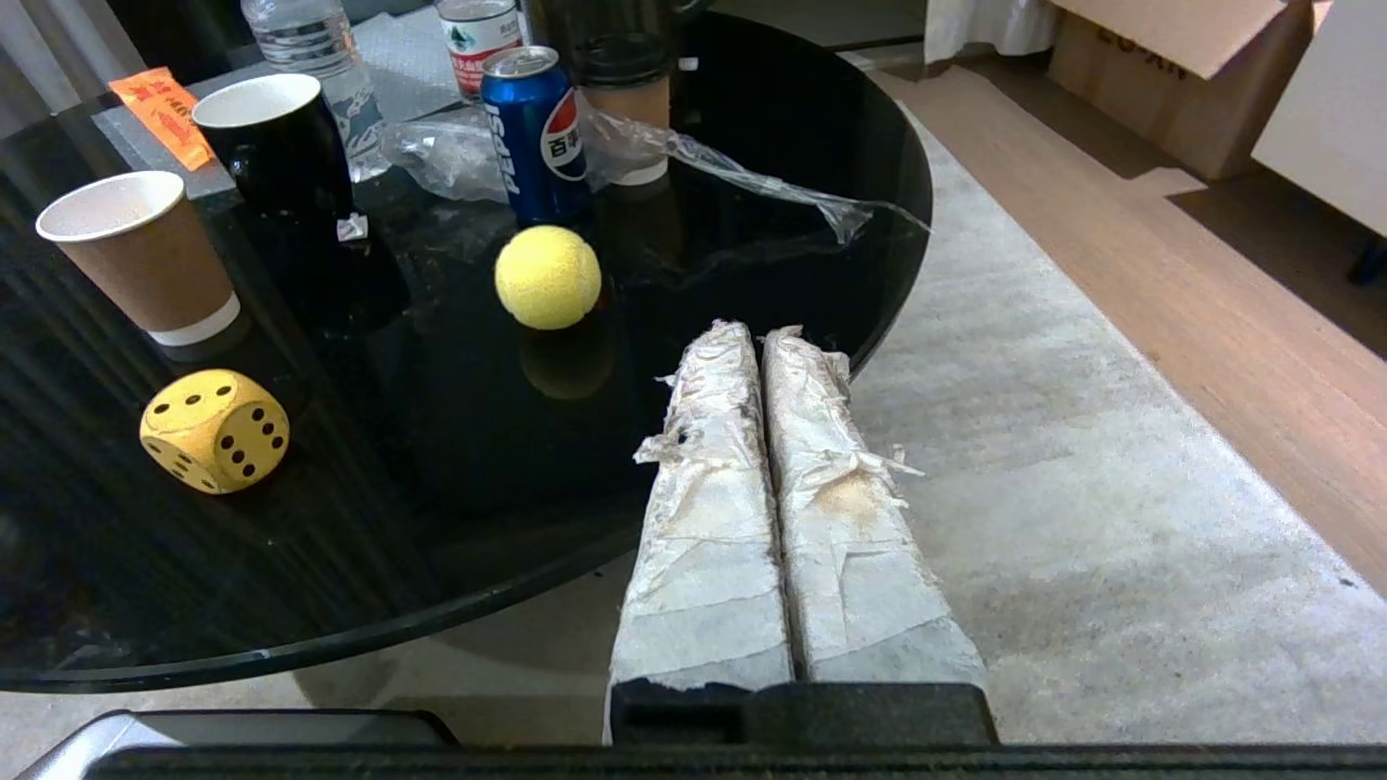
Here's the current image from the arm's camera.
Query: What would you say the width of the pale yellow die @ (216, 429) is?
[A] 0.068m
[B] 0.023m
[C] 0.040m
[D] 0.118m
Result: A
